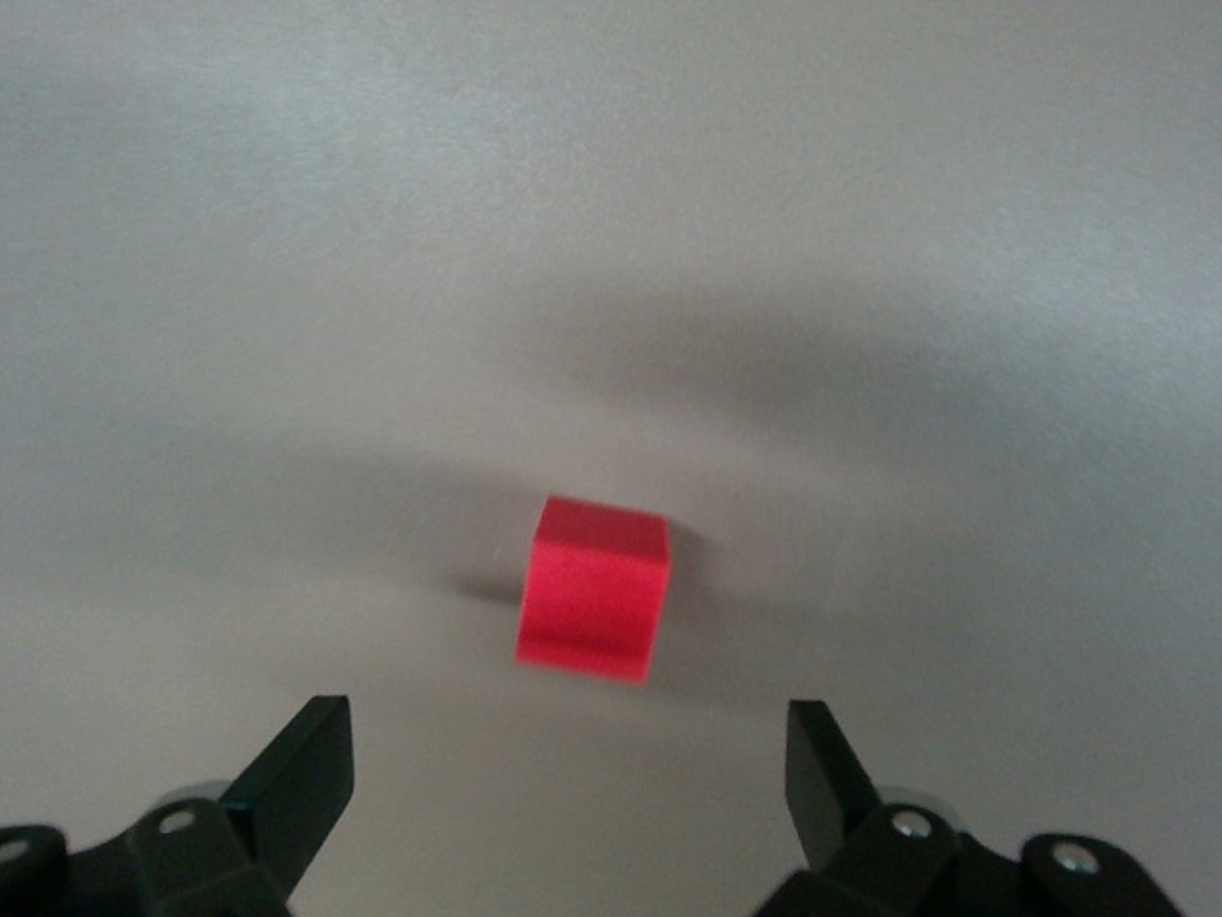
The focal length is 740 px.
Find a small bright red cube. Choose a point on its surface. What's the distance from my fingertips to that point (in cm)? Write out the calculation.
Where the fingertips would meet: pixel (570, 746), depth ≈ 16.4 cm
Small bright red cube: pixel (600, 558), depth ≈ 17.9 cm
Forward = object depth - fingertip depth = 17.9 - 16.4 = 1.5 cm
Right of the fingertips ≈ 0.6 cm
Down from the fingertips ≈ -4.0 cm
Distance = sqrt(forward^2 + right^2 + down^2) = sqrt(1.5^2 + 0.6^2 + (-4.0)^2) = 4.3 cm
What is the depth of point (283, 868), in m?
0.12
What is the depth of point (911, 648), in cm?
21.9
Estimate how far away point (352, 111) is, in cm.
18.3
